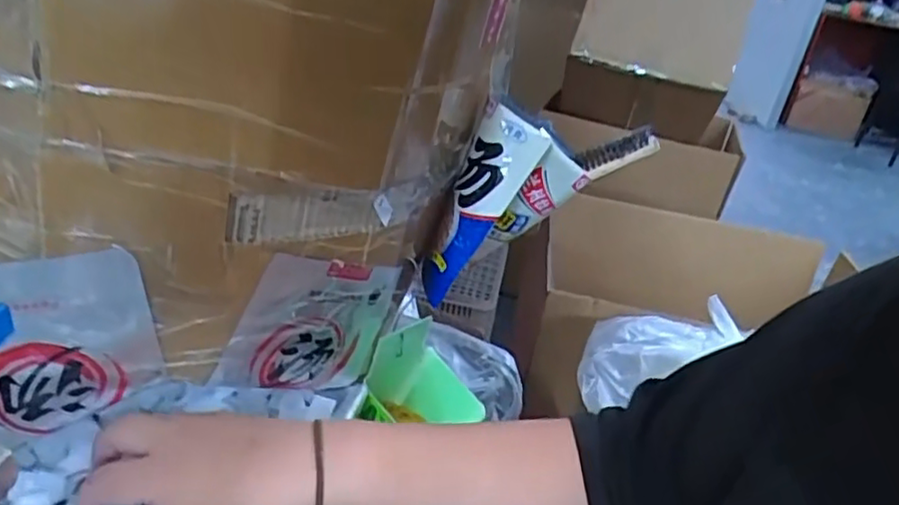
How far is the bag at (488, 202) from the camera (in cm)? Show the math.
Edges: (426, 299), (583, 169)
Real size ≈ 16.8 cm
Size in the image = √((583 - 426)² + (299 - 169)²) = 204 px
Focal length ≈ 670 px
Depth = focal length × real size / size in the image = 670 × 16.8 / 204 = 55.2 cm
